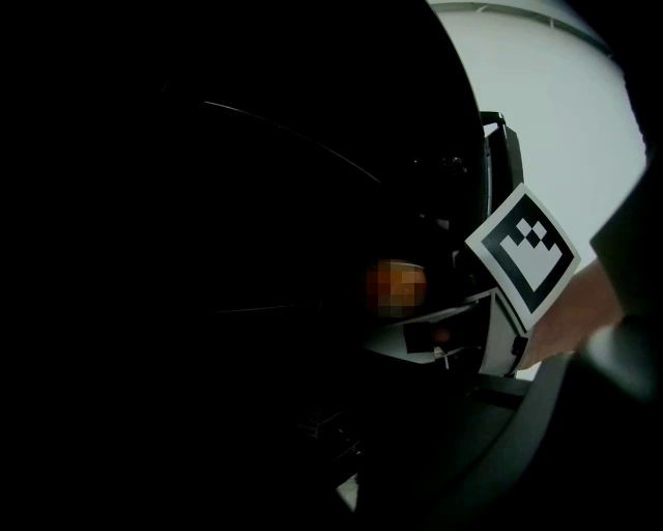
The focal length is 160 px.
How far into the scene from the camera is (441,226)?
0.20m
